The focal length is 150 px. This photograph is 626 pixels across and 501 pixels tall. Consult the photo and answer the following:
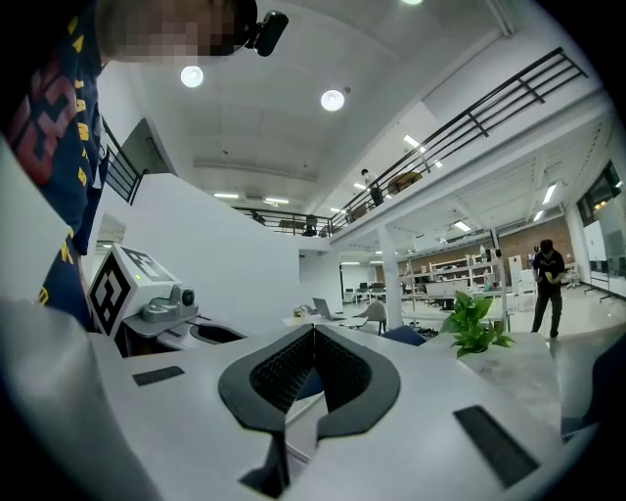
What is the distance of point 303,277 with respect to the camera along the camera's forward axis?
5.810 meters

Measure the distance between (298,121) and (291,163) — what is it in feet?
6.344

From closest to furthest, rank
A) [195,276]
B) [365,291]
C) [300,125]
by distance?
1. [195,276]
2. [300,125]
3. [365,291]

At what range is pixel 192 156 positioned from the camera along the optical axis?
425.7cm

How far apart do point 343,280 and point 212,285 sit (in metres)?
6.220

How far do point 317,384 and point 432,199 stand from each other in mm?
3086

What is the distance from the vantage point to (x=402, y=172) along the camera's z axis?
10.037ft

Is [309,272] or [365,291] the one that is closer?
[309,272]

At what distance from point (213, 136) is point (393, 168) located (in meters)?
5.956

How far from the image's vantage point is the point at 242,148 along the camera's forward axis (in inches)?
182.74

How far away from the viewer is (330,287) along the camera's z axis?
623.4cm

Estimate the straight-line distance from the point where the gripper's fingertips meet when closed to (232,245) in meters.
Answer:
3.146

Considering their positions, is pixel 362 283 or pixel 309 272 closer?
pixel 309 272

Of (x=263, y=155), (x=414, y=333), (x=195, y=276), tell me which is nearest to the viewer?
(x=414, y=333)

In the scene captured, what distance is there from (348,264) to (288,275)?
5.186 m

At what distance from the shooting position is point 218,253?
2.641m

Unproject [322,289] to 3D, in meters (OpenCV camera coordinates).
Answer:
(0.393, 1.544, 6.079)

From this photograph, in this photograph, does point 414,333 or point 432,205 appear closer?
point 414,333

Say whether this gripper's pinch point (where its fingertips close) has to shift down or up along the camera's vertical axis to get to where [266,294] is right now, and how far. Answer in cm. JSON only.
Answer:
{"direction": "down", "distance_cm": 81.0}

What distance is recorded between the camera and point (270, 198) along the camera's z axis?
740.4 cm

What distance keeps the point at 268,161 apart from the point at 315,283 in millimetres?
5481

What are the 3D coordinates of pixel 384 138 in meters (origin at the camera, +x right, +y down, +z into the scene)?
(2.408, -3.821, 3.922)

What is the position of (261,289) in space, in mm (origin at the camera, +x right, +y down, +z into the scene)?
(-1055, 756, 2897)

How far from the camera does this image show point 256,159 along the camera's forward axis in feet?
17.270

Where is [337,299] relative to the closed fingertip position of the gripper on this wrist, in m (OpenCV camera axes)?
(1.112, 2.048, 6.193)

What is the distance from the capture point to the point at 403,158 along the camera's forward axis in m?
2.716

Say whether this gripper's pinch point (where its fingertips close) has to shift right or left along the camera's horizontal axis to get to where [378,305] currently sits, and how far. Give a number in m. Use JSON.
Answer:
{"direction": "right", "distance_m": 0.966}
